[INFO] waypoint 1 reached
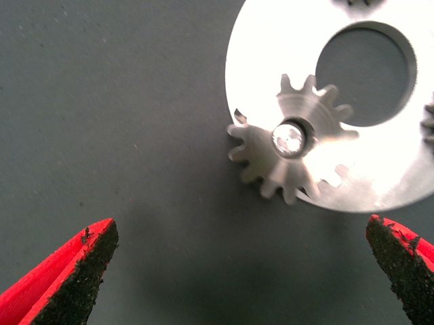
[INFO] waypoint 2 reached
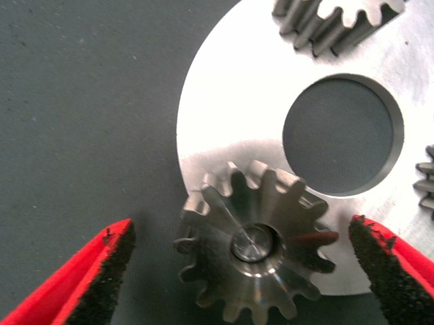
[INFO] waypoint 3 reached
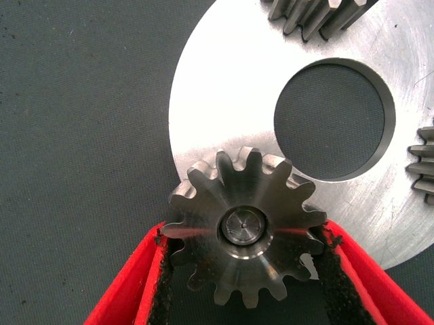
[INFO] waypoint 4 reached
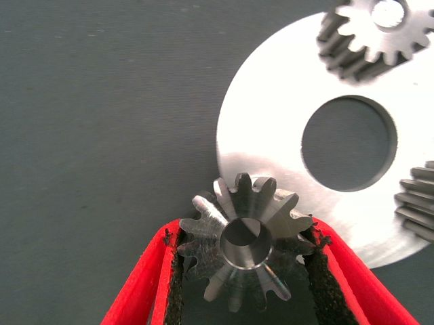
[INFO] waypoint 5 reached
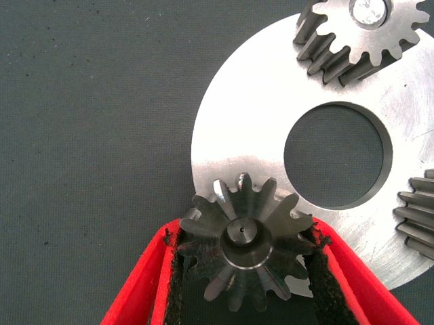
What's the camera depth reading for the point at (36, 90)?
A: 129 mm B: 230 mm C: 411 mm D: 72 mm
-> A
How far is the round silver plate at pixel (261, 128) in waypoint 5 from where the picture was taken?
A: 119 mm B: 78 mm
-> A
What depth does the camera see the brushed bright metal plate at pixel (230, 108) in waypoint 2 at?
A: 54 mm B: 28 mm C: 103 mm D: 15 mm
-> C
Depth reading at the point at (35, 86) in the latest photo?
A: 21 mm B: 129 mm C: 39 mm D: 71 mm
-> B
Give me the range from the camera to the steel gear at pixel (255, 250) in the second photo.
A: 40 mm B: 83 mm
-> B
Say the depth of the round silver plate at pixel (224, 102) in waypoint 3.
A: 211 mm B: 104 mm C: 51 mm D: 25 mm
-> B
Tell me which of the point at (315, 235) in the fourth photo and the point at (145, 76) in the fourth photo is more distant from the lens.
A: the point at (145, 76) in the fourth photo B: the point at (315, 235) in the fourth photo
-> A
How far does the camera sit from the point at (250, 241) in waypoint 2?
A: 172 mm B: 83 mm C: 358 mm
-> B
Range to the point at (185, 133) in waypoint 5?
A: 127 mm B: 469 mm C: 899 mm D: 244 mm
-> A
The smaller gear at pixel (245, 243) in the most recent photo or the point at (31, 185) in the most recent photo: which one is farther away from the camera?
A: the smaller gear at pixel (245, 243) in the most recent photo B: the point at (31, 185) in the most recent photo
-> B
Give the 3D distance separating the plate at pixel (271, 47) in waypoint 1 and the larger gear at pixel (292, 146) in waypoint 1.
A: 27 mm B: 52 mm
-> B
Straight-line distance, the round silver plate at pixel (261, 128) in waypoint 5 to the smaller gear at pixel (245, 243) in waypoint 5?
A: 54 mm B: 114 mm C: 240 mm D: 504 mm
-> A
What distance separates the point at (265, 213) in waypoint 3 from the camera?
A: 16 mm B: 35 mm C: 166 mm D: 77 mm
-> D
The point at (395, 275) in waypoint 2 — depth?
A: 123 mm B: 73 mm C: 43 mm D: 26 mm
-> B
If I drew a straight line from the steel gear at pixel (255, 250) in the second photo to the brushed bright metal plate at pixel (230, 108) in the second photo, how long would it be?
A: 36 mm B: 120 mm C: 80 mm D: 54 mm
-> D
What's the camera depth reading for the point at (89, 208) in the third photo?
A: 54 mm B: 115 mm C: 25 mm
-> B
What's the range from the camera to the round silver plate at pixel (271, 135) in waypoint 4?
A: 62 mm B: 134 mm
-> B
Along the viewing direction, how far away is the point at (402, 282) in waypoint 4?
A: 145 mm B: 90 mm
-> A
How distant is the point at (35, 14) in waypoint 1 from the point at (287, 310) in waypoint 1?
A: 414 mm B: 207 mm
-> B
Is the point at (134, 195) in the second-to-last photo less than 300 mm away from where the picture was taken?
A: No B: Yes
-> B
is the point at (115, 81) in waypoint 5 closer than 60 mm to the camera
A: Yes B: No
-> B
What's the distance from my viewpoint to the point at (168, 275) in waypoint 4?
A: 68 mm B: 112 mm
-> A
